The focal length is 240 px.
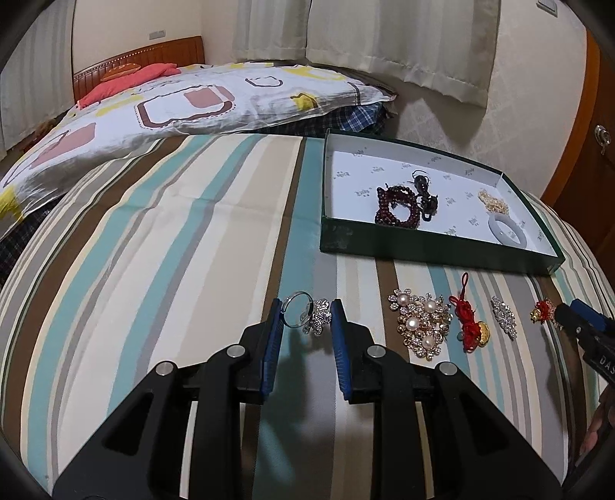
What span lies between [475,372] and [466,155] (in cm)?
88.5

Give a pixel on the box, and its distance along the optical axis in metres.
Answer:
(434,246), 0.173 metres

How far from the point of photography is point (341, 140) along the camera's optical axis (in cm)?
31.6

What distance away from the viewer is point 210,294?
6.06 inches

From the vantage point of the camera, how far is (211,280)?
16.2 cm

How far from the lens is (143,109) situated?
414mm

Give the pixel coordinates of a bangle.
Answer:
(507,229)

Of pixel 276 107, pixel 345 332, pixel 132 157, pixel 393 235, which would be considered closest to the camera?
pixel 345 332

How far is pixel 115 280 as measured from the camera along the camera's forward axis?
0.148 metres

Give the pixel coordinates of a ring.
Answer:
(308, 314)

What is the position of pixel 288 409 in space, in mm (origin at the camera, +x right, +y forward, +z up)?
(-10, 108, -88)

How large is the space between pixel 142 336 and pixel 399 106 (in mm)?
1071

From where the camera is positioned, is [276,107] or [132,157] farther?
[276,107]

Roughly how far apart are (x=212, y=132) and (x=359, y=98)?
539 mm

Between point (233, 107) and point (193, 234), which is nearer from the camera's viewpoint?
point (193, 234)

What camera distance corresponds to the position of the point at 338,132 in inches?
12.22

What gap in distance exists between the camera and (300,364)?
0.418ft

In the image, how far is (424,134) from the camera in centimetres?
79.9

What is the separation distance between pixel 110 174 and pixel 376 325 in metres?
0.419

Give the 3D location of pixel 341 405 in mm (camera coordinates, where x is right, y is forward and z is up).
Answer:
(19, 111, -88)
